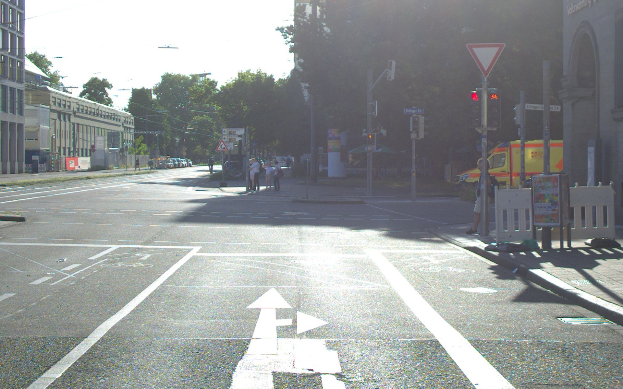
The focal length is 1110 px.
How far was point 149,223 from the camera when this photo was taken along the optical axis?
26767mm

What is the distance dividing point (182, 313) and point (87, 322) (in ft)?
4.56

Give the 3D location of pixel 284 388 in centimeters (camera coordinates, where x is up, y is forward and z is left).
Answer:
(-135, 763, 17)

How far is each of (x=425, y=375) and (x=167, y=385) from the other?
192cm

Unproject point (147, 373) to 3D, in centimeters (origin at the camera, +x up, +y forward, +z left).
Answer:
(-132, 807, 117)

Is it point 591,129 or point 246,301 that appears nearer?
point 246,301

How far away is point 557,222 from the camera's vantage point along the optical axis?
62.0 ft

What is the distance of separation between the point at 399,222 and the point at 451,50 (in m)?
29.5

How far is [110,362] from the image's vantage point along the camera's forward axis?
836 cm

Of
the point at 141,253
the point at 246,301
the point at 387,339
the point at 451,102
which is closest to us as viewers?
the point at 387,339

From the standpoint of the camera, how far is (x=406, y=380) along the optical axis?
26.3 feet

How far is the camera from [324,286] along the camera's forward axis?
46.3 ft

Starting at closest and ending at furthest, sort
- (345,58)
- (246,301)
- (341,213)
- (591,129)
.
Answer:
(246,301) → (591,129) → (341,213) → (345,58)

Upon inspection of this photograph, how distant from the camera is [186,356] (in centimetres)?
870

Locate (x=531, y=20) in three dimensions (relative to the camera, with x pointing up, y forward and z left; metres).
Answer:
(8.90, 58.53, -11.68)

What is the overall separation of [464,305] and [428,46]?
51789 millimetres

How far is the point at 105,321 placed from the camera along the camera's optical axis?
1053cm

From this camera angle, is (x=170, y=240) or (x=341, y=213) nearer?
(x=170, y=240)

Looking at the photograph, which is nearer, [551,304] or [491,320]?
[491,320]

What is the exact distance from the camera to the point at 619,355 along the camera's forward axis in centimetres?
926

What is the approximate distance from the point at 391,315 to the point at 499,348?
2.25 metres

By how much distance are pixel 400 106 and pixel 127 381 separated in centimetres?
5547

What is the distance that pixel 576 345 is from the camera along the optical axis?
9.79m
